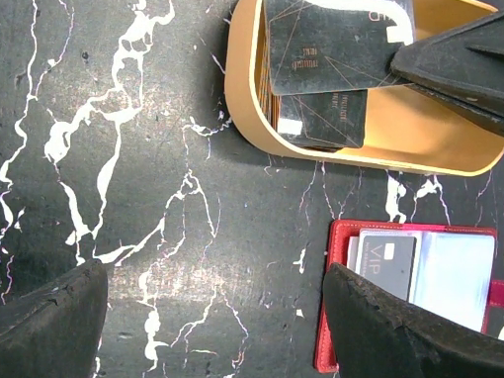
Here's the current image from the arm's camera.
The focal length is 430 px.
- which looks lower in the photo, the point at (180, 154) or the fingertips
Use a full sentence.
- In the photo, the fingertips appear lower than the point at (180, 154).
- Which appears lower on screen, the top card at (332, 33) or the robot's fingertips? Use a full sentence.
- In the image, the robot's fingertips appear lower than the top card at (332, 33).
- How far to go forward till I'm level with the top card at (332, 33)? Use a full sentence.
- Ignoring sideways offset, the top card at (332, 33) is ahead of the fingertips along the approach axis by 5.4 inches.
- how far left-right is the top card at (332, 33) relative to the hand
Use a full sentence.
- Relative to the jaws, the side-to-side position of the top card at (332, 33) is 2.4 inches to the right.
